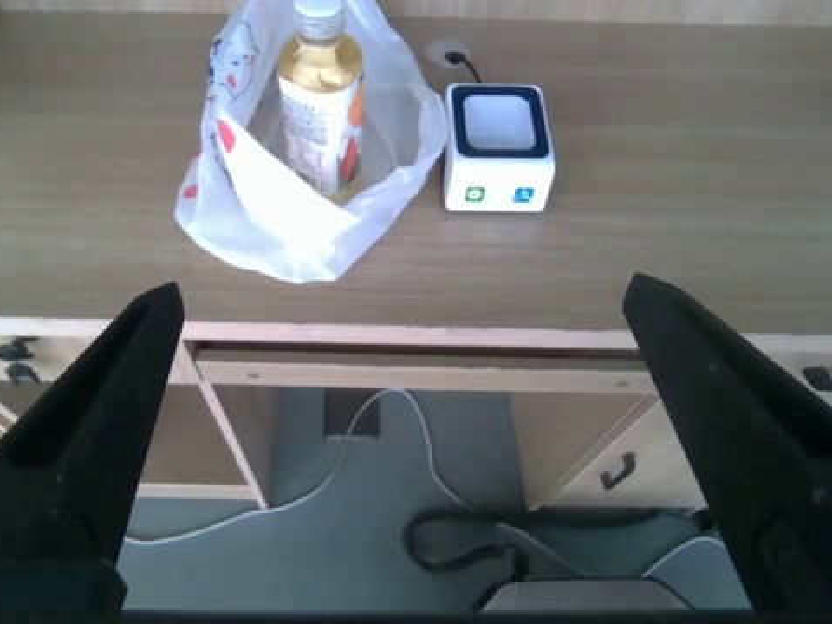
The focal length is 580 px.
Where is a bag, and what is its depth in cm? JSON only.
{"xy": [253, 215], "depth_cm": 46.8}
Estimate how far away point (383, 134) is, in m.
0.583
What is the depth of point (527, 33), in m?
0.720
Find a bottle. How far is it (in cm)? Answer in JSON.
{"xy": [319, 58], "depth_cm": 43.8}
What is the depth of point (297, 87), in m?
0.455
